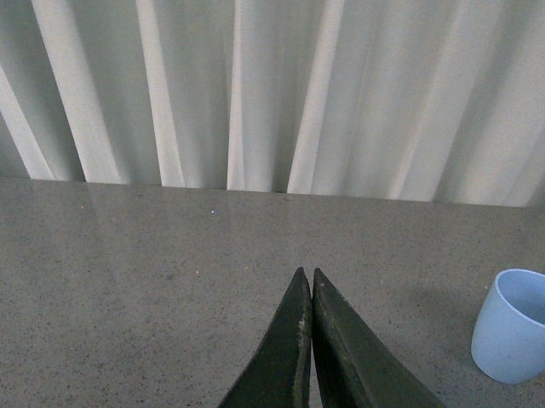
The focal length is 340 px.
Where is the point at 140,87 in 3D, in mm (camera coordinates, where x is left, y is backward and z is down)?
(228, -586, -210)

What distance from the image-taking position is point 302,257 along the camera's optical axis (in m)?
0.516

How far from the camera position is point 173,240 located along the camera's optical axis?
0.541 meters

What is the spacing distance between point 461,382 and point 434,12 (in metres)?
0.492

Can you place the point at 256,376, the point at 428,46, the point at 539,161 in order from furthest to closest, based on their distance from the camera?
the point at 539,161 > the point at 428,46 > the point at 256,376

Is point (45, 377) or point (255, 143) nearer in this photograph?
point (45, 377)

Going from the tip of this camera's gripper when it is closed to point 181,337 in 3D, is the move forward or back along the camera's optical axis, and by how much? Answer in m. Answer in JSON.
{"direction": "forward", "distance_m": 0.286}

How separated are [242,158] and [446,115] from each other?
359 mm

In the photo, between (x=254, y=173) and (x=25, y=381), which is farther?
(x=254, y=173)

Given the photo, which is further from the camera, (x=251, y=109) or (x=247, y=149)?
(x=247, y=149)

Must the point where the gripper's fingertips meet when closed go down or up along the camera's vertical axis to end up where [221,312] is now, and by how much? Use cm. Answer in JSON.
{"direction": "down", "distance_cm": 10.7}

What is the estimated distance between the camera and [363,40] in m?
0.510

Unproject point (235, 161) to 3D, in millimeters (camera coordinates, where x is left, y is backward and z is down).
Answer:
(69, -637, -90)

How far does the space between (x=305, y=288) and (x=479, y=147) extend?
65.9cm

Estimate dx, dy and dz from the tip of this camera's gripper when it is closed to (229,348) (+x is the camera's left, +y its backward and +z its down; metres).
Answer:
(0.056, -0.275, 0.134)

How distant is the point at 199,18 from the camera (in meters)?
0.517

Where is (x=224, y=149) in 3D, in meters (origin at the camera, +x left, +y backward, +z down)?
(0.093, -0.659, -0.116)

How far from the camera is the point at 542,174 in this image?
626 millimetres

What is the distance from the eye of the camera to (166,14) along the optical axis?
488mm

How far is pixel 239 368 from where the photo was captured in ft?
1.173

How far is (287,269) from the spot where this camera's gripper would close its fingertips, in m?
0.394

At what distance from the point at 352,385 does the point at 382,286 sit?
43.6cm

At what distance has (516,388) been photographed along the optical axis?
13.63 inches

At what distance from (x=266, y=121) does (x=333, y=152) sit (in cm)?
13.5

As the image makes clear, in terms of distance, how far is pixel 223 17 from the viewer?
524mm

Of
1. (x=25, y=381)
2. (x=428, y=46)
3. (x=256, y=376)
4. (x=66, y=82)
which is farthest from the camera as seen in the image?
(x=66, y=82)

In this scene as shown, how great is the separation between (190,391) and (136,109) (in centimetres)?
48.6
